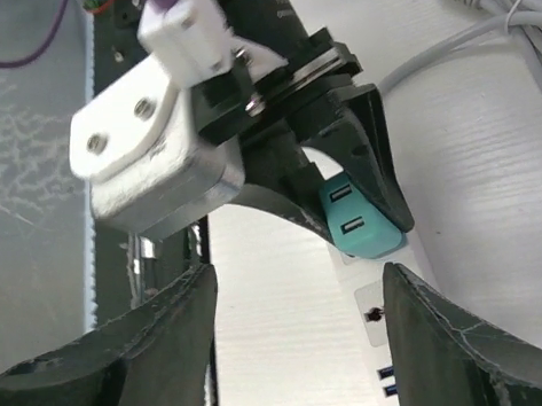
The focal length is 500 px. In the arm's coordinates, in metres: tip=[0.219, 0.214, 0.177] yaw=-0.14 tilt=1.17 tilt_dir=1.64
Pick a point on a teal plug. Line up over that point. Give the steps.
Teal plug: at (367, 236)
Spot straight below the gripper: (423, 302)
Error right in the image ≈ -0.011 m
Error up in the image ≈ 0.030 m
Image right, in the arm's axes = (cos(yaw), sin(yaw)) = (cos(-0.14), sin(-0.14)) = (0.990, -0.140)
Image up, in the arm's axes = (-sin(yaw), cos(yaw)) = (0.140, 0.990)
Move = error right × image right + error up × image up = -0.011 × (0.990, -0.140) + 0.030 × (0.140, 0.990) = (-0.007, 0.031) m
New position = tip + move = (0.219, 0.214) + (-0.007, 0.031) = (0.212, 0.245) m
Distance to move = √((-0.007)² + 0.031²) = 0.032 m
Already lined up (within 0.02 m)? 0.032 ≥ 0.02, so no
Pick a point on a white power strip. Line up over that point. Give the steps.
White power strip: at (356, 272)
Spot straight below the gripper: (423, 302)
Error right in the image ≈ -0.032 m
Error up in the image ≈ 0.017 m
Image right, in the arm's axes = (cos(yaw), sin(yaw)) = (cos(-0.14), sin(-0.14)) = (0.990, -0.140)
Image up, in the arm's axes = (-sin(yaw), cos(yaw)) = (0.140, 0.990)
Move = error right × image right + error up × image up = -0.032 × (0.990, -0.140) + 0.017 × (0.140, 0.990) = (-0.029, 0.021) m
New position = tip + move = (0.219, 0.214) + (-0.029, 0.021) = (0.190, 0.235) m
Distance to move = √((-0.029)² + 0.021²) = 0.036 m
Already lined up (within 0.02 m)? 0.036 ≥ 0.02, so no
